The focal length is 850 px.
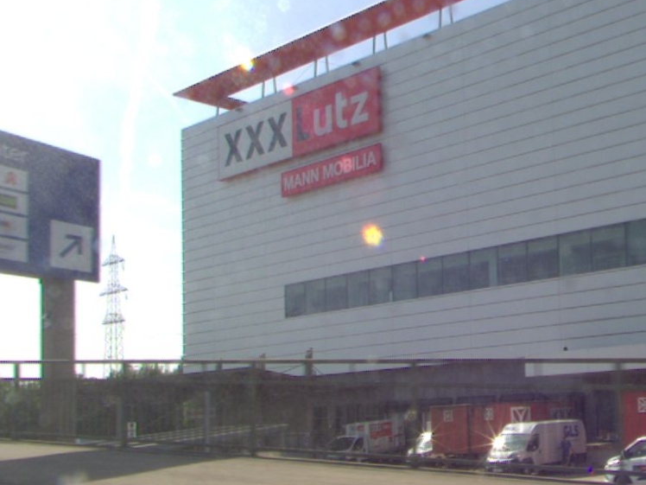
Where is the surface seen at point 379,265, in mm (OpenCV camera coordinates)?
(3968, 1523, 59267)

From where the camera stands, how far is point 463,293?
53350mm

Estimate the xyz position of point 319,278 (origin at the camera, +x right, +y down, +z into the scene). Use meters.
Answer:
(-0.03, 2.60, 63.57)

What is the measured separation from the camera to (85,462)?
35.1 ft

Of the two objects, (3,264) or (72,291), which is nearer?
(3,264)

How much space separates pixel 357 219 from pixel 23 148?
1875 inches

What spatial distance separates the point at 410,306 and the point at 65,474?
4776 cm

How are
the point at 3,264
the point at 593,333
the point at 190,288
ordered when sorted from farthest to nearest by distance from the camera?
the point at 190,288, the point at 593,333, the point at 3,264

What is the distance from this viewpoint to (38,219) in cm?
1431

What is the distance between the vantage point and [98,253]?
49.5 ft

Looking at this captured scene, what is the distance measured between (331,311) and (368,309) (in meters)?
3.72

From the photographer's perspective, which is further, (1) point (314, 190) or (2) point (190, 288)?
(2) point (190, 288)

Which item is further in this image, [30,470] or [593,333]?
[593,333]

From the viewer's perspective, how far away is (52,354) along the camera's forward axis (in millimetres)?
14518

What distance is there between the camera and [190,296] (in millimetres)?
75563

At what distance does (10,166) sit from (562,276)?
127 feet

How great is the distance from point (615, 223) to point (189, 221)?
41213mm

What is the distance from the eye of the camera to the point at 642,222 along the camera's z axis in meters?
44.4

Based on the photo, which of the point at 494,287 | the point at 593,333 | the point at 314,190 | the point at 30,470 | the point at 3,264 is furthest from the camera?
the point at 314,190

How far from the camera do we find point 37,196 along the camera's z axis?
14.4 m

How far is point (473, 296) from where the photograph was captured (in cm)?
5272

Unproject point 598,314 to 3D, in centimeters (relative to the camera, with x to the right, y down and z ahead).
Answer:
(1541, 369, 4581)

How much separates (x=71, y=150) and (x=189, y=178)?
63.1 metres
